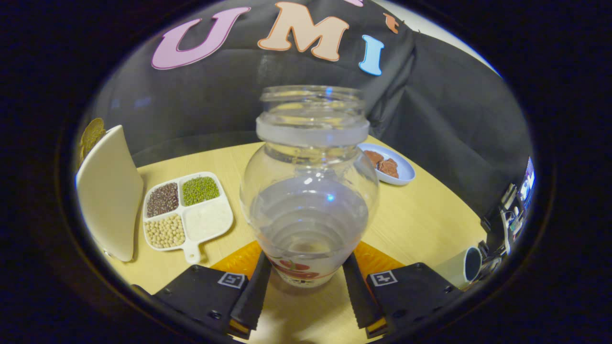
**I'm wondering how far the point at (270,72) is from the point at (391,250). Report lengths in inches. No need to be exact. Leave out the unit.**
23

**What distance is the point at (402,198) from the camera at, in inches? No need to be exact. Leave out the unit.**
13

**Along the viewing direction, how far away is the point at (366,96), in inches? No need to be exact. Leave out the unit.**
24

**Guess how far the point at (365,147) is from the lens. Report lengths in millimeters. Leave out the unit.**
451

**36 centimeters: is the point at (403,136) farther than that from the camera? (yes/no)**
Yes

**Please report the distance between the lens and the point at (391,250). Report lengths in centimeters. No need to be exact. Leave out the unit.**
20

